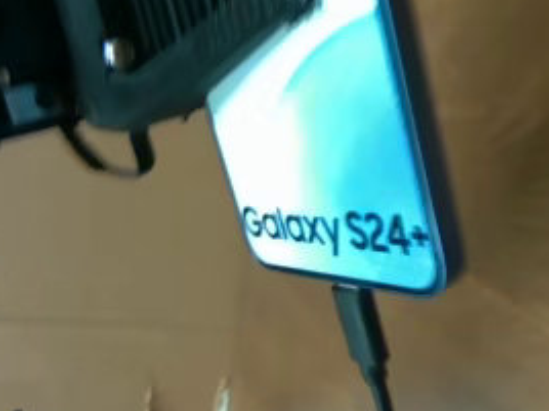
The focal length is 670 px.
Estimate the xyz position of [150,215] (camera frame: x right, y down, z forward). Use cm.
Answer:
(-16.8, 1.5, 96.4)

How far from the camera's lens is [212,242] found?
3.197 ft

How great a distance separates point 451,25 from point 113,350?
68.1 centimetres

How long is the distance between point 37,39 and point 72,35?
1.0cm

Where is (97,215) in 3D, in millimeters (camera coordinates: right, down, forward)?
(-238, 15, 959)

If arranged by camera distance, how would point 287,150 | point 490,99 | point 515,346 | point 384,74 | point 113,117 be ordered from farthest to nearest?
point 490,99
point 515,346
point 113,117
point 287,150
point 384,74

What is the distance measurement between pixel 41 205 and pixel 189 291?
22.8 centimetres

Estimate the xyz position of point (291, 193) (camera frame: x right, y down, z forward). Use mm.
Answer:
(5, -3, 163)

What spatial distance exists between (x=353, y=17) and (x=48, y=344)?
92.9 cm

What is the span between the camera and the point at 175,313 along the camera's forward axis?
0.983 m

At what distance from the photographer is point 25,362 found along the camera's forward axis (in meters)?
0.963

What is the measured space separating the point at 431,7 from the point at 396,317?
266 mm

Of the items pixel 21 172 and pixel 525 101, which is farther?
pixel 21 172

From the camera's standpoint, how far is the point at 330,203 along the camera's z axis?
152mm

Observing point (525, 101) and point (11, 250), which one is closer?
point (525, 101)

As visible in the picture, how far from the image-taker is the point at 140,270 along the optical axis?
0.971m

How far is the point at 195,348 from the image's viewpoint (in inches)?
39.00

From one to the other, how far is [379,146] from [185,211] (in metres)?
0.846

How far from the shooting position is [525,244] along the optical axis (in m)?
0.411

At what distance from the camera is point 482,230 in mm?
454

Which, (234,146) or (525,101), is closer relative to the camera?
(234,146)

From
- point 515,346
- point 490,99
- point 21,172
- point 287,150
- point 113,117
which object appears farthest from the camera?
point 21,172

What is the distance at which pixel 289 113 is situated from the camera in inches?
6.02
